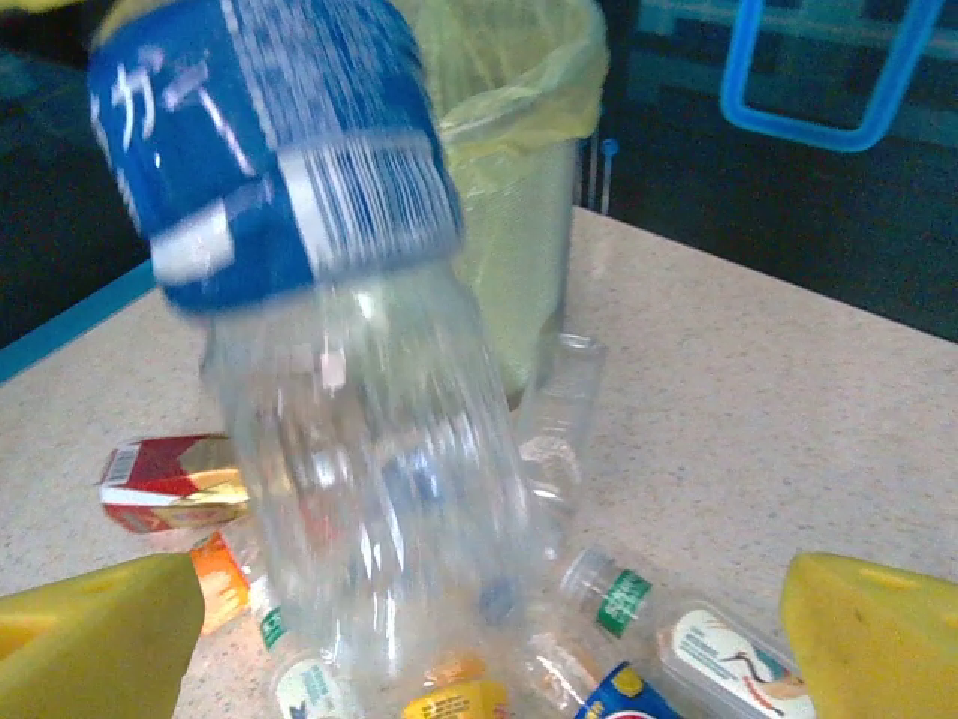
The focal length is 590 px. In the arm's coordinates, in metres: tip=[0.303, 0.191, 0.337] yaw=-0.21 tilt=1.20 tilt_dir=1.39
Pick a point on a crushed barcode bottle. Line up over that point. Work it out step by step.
Crushed barcode bottle: pixel (264, 128)
Going straight down, the gripper lands: below the image
Error right in the image: about -0.029 m
Error up in the image: about 0.050 m
Image right, in the arm's axes = (cos(yaw), sin(yaw)) = (cos(-0.21), sin(-0.21)) = (0.978, -0.208)
Image up, in the arm's axes = (-sin(yaw), cos(yaw)) = (0.208, 0.978)
Move = error right * image right + error up * image up = -0.029 * (0.978, -0.208) + 0.050 * (0.208, 0.978) = (-0.018, 0.055) m
Goal = tip + move = (0.303, 0.191) + (-0.018, 0.055) = (0.285, 0.246) m
Length of the move = sqrt((-0.018)^2 + 0.055^2) = 0.058 m
Lined up already (within 0.02 m)? 0.058 >= 0.02, so no
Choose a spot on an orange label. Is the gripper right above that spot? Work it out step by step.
Orange label: pixel (225, 584)
Going straight down, the gripper lands: below the image
Error right in the image: about -0.202 m
Error up in the image: about 0.121 m
Image right, in the arm's axes = (cos(yaw), sin(yaw)) = (cos(-0.21), sin(-0.21)) = (0.978, -0.208)
Image up, in the arm's axes = (-sin(yaw), cos(yaw)) = (0.208, 0.978)
Move = error right * image right + error up * image up = -0.202 * (0.978, -0.208) + 0.121 * (0.208, 0.978) = (-0.172, 0.160) m
Goal = tip + move = (0.303, 0.191) + (-0.172, 0.160) = (0.131, 0.351) m
Length of the move = sqrt((-0.172)^2 + 0.160^2) = 0.235 m
Lined up (within 0.02 m)? 0.235 >= 0.02, so no
